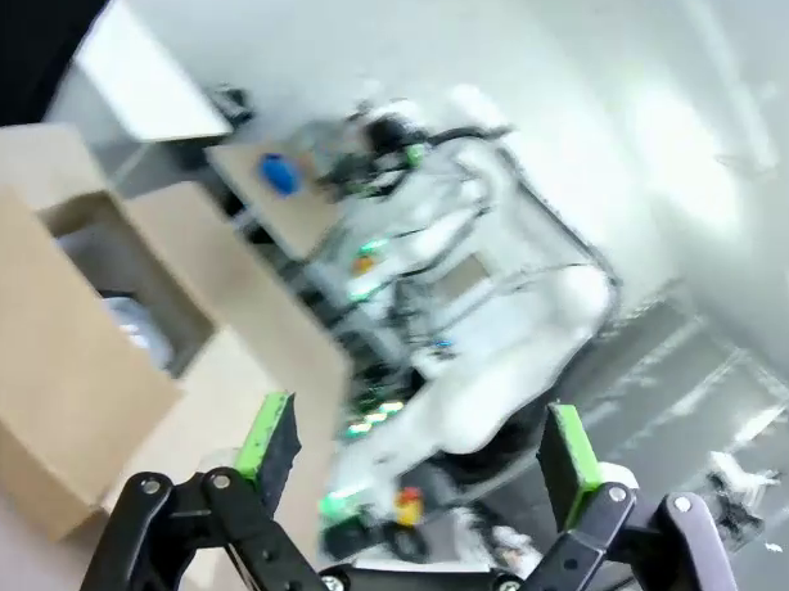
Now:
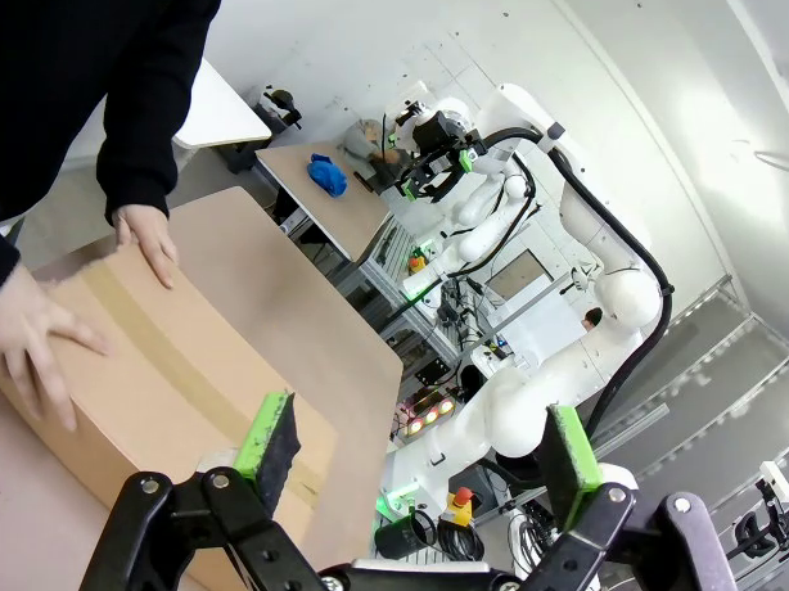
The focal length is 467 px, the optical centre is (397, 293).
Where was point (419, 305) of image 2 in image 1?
[363, 306]
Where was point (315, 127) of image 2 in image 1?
[269, 126]
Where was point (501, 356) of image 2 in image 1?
[447, 357]
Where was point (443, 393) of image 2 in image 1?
[388, 394]
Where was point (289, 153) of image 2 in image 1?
[242, 151]
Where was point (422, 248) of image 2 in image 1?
[370, 249]
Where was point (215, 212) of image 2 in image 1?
[168, 209]
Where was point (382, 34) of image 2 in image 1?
[338, 33]
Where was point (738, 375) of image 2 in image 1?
[683, 377]
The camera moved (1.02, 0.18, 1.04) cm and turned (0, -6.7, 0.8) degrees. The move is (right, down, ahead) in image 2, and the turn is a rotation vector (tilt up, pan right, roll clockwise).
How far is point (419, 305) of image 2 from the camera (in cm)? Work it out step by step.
In image 1: (363, 306)
Lens distortion: small
With the camera's turn undone = (363, 306) rotated by (0, 6.7, -0.8) degrees = (418, 306)
Disparity in x = 418 - 419 = -1 px, too small to triangulate
Depth by eye ≈ 187.9 cm
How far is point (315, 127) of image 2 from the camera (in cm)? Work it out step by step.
In image 1: (269, 126)
Lens distortion: too large to triangulate
Depth by eye ≈ 310.3 cm
